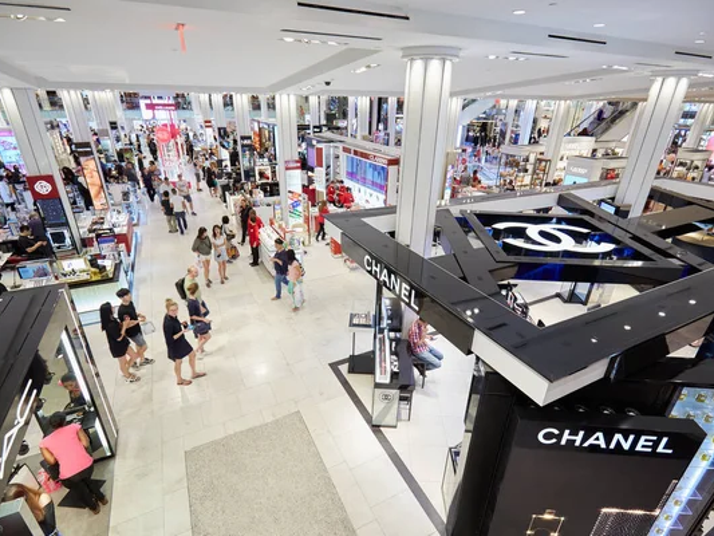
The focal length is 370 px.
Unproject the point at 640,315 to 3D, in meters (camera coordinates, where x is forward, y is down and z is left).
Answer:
(2.54, 0.32, -1.93)

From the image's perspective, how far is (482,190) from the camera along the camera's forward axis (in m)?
16.3

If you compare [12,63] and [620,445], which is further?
[12,63]

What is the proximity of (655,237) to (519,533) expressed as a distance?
3.36m

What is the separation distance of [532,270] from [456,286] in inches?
42.8

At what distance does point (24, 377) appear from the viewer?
110 inches

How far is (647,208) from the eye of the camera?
1129 cm

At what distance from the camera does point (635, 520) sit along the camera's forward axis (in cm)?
270

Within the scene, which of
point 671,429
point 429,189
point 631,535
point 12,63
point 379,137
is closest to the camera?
point 671,429

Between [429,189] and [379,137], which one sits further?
[379,137]

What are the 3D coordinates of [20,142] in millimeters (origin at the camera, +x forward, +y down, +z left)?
(8719, -2944, 7906)

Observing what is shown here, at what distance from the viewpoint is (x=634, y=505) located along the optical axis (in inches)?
103

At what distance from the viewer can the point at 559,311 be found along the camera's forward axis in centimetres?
818

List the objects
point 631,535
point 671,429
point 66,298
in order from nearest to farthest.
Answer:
point 671,429 < point 631,535 < point 66,298

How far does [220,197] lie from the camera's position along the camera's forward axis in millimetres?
15295

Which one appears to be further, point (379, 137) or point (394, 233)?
point (379, 137)

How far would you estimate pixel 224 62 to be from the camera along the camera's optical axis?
658 centimetres

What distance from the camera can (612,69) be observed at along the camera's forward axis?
22.1 ft

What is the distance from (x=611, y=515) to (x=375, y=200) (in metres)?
9.92

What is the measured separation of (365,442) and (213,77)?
8.81m

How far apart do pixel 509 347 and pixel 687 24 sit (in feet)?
13.9

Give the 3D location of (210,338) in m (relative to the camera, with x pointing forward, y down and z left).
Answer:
(6.57, 1.24, 2.58)

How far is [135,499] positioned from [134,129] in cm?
3482
